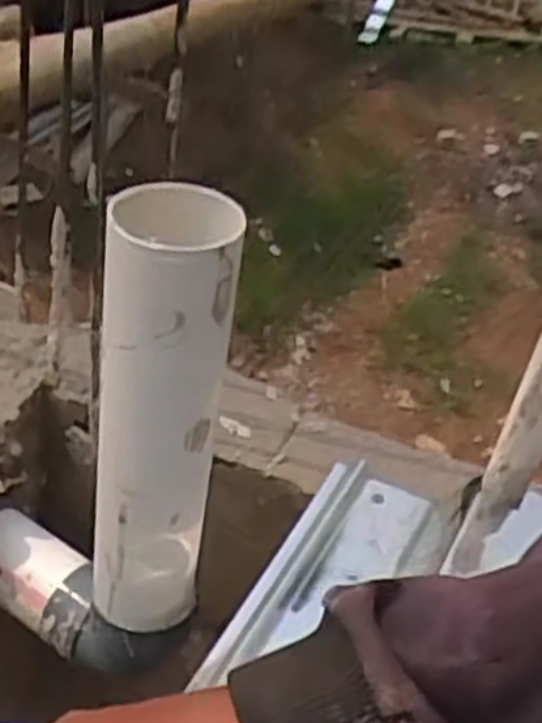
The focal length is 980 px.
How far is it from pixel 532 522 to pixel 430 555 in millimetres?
77

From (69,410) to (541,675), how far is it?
0.620 meters

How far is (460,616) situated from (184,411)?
0.988 ft

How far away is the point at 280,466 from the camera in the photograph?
0.799 meters

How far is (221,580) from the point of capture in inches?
34.00

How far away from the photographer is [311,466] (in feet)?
2.650

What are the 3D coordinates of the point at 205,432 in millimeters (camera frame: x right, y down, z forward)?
(-40, 44, 603)

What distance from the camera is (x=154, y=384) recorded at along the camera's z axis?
569 millimetres

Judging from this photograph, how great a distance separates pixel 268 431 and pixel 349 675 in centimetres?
54.4

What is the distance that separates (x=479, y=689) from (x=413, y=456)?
53.3cm

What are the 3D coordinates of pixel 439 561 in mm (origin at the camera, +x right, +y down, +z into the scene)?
(127, 152, 740)

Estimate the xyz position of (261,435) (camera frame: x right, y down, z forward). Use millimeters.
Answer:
(-8, 63, 829)

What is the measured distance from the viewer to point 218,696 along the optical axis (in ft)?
1.006

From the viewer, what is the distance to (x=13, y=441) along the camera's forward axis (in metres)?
0.803

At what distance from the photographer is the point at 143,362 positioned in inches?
21.96

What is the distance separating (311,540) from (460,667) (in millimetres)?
451

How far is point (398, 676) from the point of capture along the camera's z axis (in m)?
0.291

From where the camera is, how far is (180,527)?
2.085 ft
